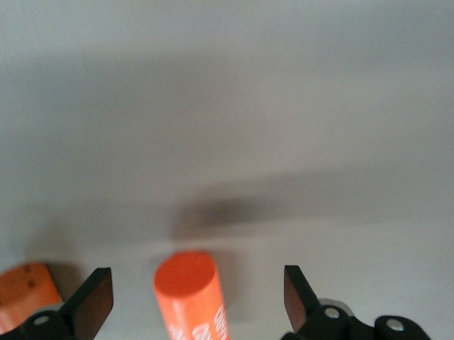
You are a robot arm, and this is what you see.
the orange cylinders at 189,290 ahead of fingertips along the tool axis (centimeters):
2.9
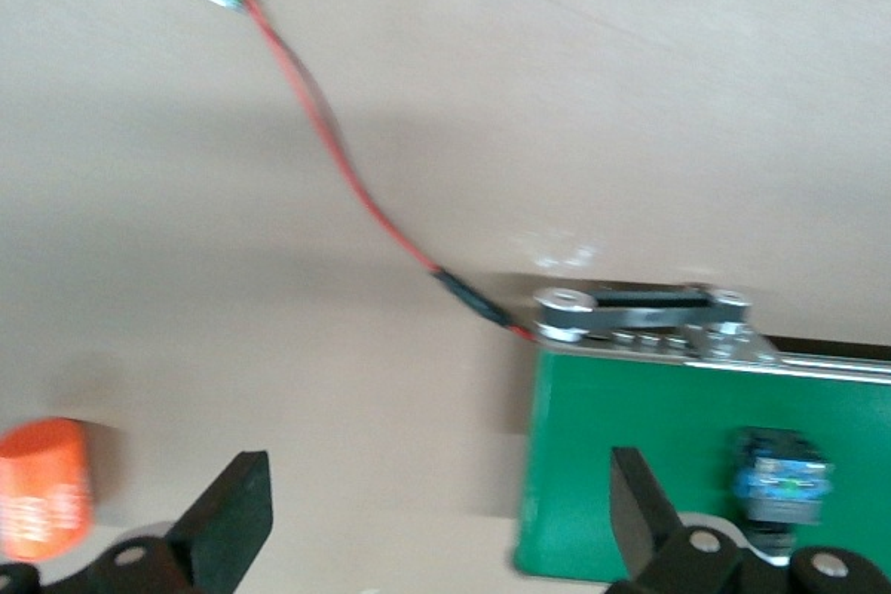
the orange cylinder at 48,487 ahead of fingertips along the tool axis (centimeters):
20.2
